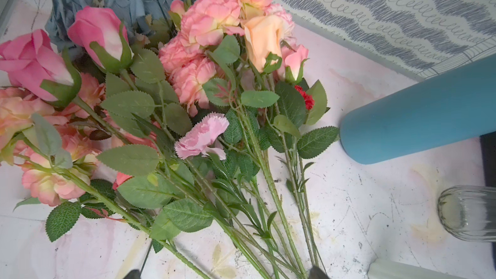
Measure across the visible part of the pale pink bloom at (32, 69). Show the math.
Real size: about 4.5 cm
Endpoints: (11, 83), (57, 54)
Size in pixels = sqrt((57 - 11)^2 + (83 - 54)^2) = 54 px
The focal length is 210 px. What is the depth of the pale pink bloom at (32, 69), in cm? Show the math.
Distance = focal length * real size / size in pixels = 210 * 4.5 / 54 = 17.5 cm
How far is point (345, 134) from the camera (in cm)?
37.7
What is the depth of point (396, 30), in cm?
42.7
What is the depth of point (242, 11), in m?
0.24
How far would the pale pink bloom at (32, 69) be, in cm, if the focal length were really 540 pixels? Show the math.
Distance = focal length * real size / size in pixels = 540 * 4.5 / 54 = 45.0 cm
